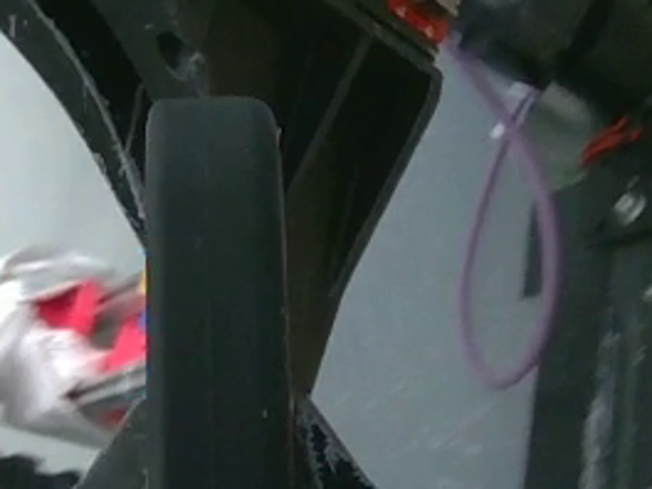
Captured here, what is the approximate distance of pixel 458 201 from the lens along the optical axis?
0.720 m

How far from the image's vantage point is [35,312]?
1131 mm

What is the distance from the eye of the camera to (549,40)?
1.759ft

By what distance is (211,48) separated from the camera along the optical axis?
0.667 ft

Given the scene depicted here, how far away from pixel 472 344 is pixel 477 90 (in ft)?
0.608

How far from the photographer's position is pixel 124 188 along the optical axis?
0.741ft

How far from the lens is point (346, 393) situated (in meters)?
0.746

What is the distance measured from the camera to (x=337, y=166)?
0.761 ft

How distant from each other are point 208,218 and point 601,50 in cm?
50.3

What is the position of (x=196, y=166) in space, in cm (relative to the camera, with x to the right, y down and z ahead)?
(-1.2, -0.7, 9.7)

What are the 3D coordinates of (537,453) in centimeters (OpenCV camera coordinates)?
(11.0, 11.0, 57.4)

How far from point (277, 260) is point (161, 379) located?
0.049 ft

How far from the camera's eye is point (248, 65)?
8.40 inches

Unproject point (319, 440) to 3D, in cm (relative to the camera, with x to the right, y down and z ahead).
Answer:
(-0.1, 2.2, 12.0)

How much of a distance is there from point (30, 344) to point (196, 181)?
1048mm

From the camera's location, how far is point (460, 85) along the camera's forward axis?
765 millimetres

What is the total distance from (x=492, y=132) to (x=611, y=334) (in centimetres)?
19.6

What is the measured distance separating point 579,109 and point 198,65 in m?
0.479
